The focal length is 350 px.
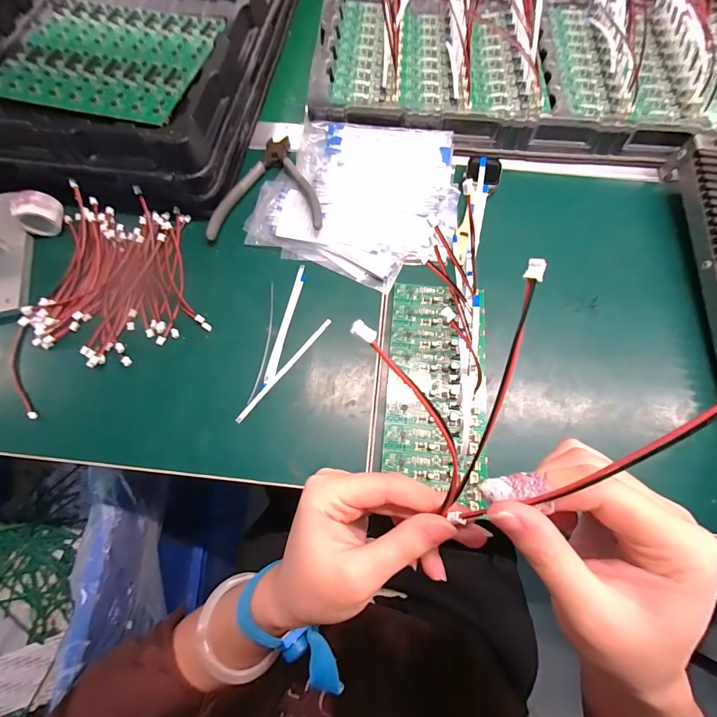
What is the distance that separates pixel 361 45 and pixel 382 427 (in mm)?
460

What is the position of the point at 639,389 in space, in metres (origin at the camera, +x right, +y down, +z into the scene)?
(0.248, 0.027, 0.305)

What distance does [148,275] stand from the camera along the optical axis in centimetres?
32.9

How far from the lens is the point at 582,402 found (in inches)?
11.81

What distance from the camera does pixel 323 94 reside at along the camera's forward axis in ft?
1.183

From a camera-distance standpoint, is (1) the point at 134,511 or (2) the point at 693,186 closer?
(2) the point at 693,186

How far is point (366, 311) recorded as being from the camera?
0.325 metres

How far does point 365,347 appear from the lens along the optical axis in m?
0.312

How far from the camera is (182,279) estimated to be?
33.3 cm

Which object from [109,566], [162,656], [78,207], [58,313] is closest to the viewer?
[162,656]

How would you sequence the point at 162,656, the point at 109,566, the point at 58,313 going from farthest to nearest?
the point at 109,566 > the point at 58,313 > the point at 162,656

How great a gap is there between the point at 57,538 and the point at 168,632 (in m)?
0.507

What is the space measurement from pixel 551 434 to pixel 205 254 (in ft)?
1.168

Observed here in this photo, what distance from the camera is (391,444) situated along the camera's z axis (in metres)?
0.284

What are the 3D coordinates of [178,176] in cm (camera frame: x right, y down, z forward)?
(-16.3, -16.4, 31.0)

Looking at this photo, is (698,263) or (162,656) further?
(698,263)

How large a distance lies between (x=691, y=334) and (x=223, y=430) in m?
0.427

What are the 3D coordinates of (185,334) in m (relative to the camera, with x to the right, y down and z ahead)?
(-0.157, -0.022, 0.313)

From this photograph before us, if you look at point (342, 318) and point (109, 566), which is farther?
point (109, 566)

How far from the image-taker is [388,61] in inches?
14.63

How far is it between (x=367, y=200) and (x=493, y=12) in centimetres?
34.4

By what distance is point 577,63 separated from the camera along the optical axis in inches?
16.07

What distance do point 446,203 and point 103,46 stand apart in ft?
1.272
